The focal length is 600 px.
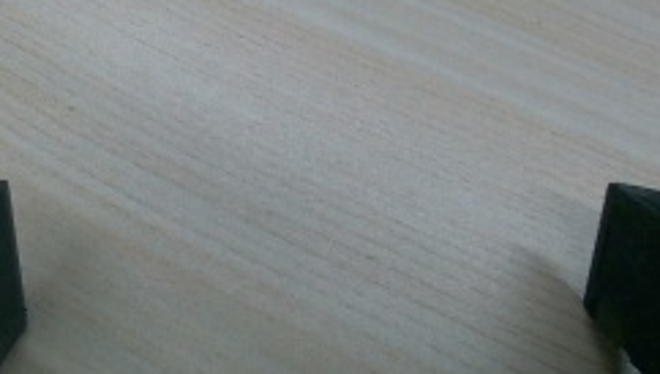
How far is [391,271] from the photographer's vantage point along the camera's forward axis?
0.329ft

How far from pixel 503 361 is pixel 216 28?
79 mm

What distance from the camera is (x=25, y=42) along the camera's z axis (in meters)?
0.110

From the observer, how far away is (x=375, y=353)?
0.309 feet

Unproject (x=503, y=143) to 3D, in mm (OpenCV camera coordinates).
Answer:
(31, -8, 114)

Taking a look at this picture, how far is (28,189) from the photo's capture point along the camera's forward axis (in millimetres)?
97

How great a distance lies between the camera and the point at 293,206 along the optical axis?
0.337ft

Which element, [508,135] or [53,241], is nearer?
[53,241]

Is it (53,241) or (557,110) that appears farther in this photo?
(557,110)

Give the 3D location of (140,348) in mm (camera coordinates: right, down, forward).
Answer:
(-29, 25, 89)

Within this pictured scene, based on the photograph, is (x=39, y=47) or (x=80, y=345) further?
(x=39, y=47)

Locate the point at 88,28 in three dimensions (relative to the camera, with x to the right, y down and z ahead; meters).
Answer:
(-0.049, -0.032, 0.113)

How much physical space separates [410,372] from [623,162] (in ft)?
0.187

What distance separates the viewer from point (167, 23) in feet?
0.381

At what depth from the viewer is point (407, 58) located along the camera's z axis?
120 millimetres

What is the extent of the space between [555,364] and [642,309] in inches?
0.82

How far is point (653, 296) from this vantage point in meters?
0.080

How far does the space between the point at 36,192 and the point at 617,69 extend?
11.4 centimetres

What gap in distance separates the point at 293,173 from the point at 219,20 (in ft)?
0.122

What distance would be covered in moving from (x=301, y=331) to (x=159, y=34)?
64 mm

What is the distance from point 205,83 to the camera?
0.111 metres
